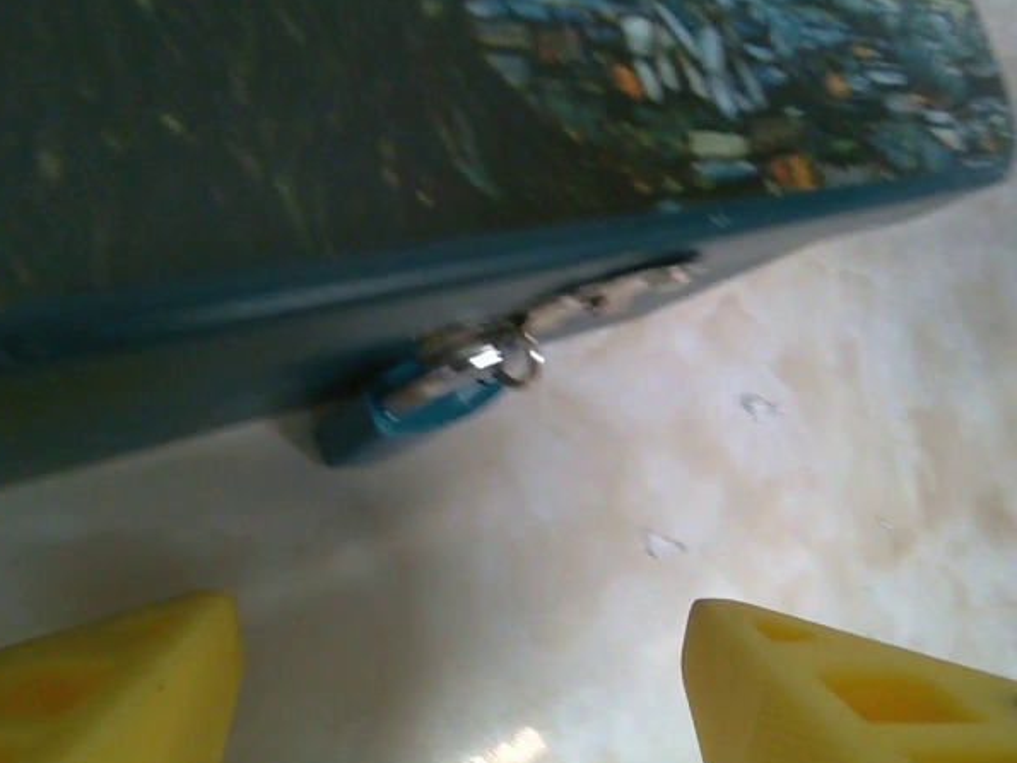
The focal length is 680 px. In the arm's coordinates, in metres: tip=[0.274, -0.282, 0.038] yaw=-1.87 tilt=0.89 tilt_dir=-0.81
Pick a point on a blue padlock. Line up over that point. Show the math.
Blue padlock: at (416, 401)
Where the gripper would land: (388, 621)
Offset right in the image ≈ -0.011 m (measured in the arm's xy plane; from this camera angle, the point appears right of the landing spot)
Offset up in the image ≈ 0.030 m
Image right, in the arm's axes = (cos(yaw), sin(yaw)) = (cos(-1.87), sin(-1.87)) = (-0.295, -0.956)
Image up, in the arm's axes = (-sin(yaw), cos(yaw)) = (0.956, -0.295)
Move = offset right · image right + offset up · image up = -0.011 · (-0.295, -0.956) + 0.030 · (0.956, -0.295) = (0.032, 0.002) m
Goal = tip + move = (0.274, -0.282) + (0.032, 0.002) = (0.306, -0.280) m
Distance to move = √(0.032² + 0.002²) = 0.032 m
Lined up before the move (within 0.02 m)? 0.032 ≥ 0.02, so no
